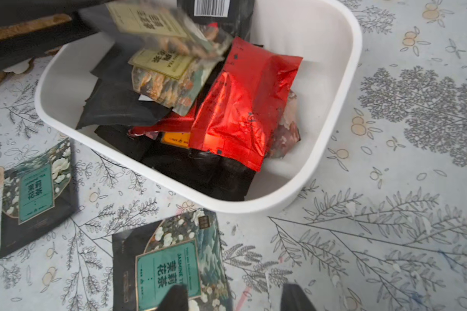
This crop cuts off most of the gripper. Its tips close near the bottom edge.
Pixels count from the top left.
Where does the tea bags at column 240, row 101 sit laterally compared with the fingertips? Use centimetres.
Right by 0.3 cm
How far do you have to raise or lower the gripper, in its own frame, to point straight at the tea bags at column 240, row 101? Use centimetres.
Up by 4.1 cm
Tell me the along-axis distance from the gripper's tips to the tea bags at column 240, row 101. Use centimetres.
9.9 cm
